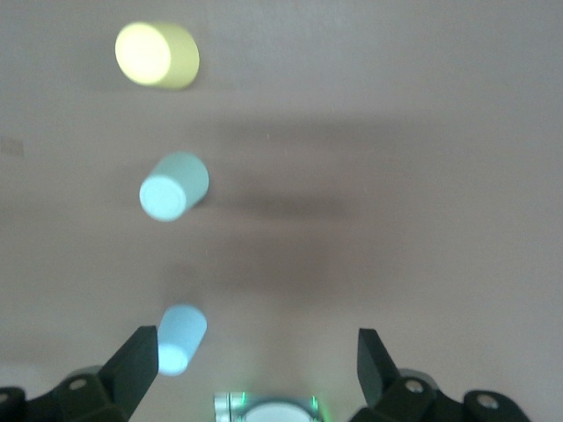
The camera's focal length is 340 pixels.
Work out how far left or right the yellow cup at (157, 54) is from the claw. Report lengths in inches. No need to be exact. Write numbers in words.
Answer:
left by five inches
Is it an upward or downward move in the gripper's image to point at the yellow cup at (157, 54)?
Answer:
up
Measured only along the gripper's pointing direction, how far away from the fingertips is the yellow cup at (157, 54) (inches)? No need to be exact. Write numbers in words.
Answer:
eight inches
